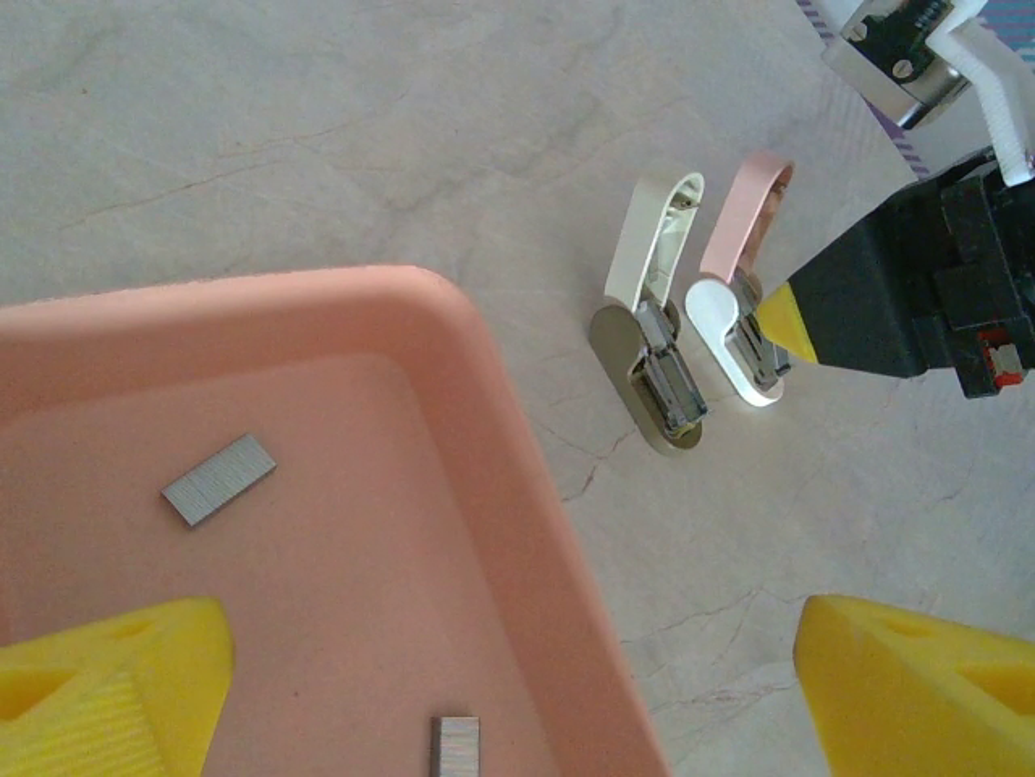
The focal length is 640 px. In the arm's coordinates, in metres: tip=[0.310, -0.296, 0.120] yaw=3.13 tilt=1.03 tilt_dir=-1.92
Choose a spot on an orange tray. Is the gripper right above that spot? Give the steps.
Orange tray: at (400, 578)
Going straight down, the gripper lands at: (334, 675)
Error right in the image ≈ 0.016 m
Error up in the image ≈ 0.026 m
Image right, in the arm's axes = (cos(yaw), sin(yaw)) = (cos(3.13), sin(3.13)) = (-1.000, 0.012)
Image up, in the arm's axes = (-sin(yaw), cos(yaw)) = (-0.012, -1.000)
Move = error right × image right + error up × image up = 0.016 × (-1.000, 0.012) + 0.026 × (-0.012, -1.000) = (-0.016, -0.026) m
Goal = tip + move = (0.310, -0.296) + (-0.016, -0.026) = (0.294, -0.322) m
Distance to move = √((-0.016)² + (-0.026)²) = 0.031 m
Lined up (within 0.02 m)? 0.031 ≥ 0.02, so no
